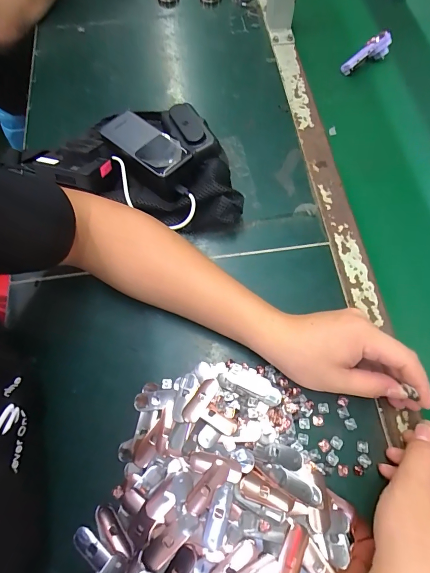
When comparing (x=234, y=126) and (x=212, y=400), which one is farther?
(x=234, y=126)

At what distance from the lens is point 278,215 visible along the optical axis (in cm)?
43.8

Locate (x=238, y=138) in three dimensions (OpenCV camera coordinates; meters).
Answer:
(0.033, -0.210, 0.475)

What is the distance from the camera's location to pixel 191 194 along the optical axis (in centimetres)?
40.3

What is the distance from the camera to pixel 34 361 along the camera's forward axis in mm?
375

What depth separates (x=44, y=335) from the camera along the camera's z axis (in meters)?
0.388

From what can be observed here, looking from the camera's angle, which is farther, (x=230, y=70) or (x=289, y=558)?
(x=230, y=70)

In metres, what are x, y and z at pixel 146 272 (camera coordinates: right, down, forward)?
(-0.071, -0.014, 0.343)

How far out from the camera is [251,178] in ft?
1.497

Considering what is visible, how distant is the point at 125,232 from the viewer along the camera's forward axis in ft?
1.106

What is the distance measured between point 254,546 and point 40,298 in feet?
1.128

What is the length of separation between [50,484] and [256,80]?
58.3cm

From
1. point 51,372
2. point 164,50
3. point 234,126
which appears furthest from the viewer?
point 164,50

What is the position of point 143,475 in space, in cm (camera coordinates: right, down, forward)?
(-7.0, 18.4, 32.6)

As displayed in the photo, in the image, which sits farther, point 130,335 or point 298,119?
point 298,119

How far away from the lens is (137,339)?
1.257 ft

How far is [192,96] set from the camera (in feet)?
1.747

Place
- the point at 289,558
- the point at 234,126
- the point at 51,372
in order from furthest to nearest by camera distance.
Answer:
1. the point at 234,126
2. the point at 51,372
3. the point at 289,558

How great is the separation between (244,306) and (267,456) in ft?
0.488

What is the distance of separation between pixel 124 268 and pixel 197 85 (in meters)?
0.366

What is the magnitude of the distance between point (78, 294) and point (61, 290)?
0.071ft

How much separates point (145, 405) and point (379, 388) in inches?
9.17

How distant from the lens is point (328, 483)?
0.322 m
